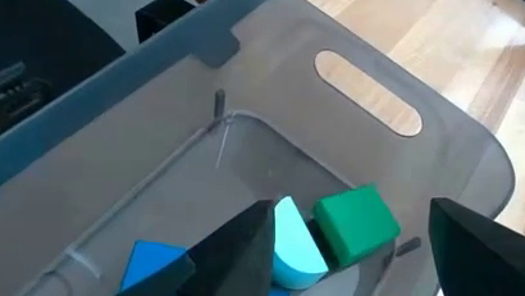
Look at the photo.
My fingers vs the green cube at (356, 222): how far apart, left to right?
Should be 1.0cm to the right.

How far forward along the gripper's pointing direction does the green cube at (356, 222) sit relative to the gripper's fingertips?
Approximately 7.3cm.

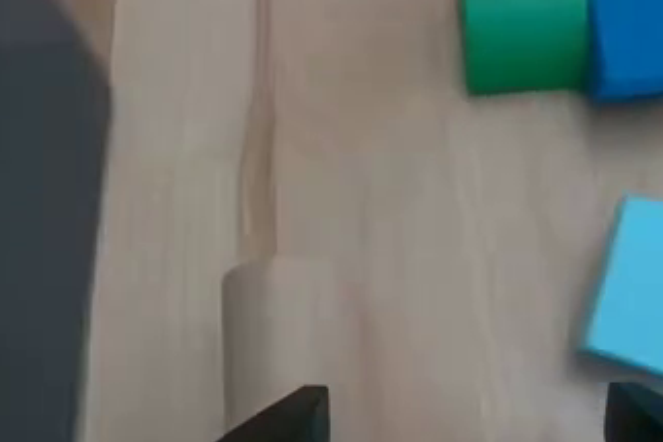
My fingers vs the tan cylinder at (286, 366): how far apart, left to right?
Should be 3.5cm to the left.

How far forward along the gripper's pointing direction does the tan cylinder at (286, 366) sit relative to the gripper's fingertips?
Approximately 2.3cm.

